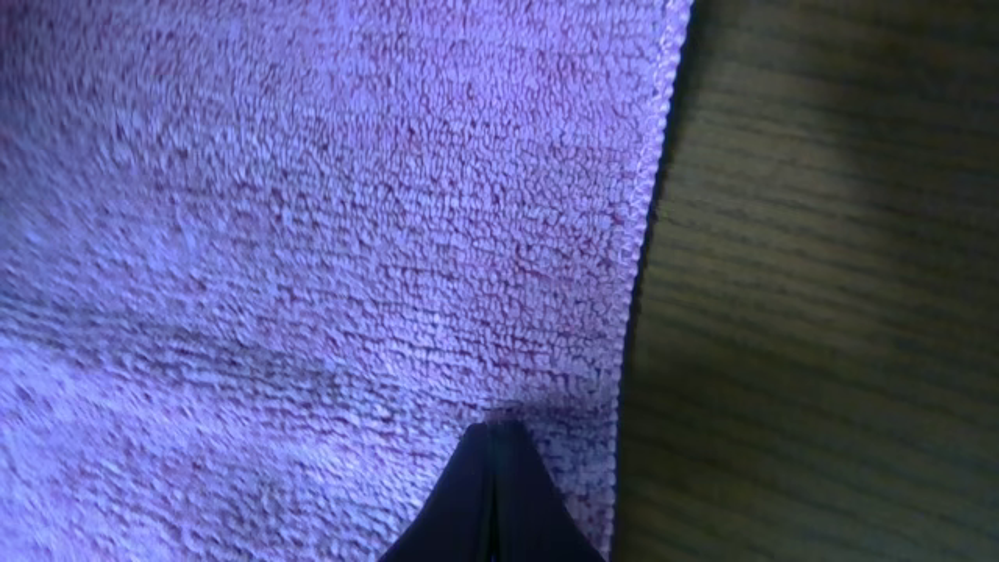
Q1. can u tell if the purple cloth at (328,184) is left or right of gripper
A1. left

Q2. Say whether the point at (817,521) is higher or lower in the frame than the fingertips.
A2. lower

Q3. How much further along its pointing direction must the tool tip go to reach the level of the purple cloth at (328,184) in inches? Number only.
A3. 1.2

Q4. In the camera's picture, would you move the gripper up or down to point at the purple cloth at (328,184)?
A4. up

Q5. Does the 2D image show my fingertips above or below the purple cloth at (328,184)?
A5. below

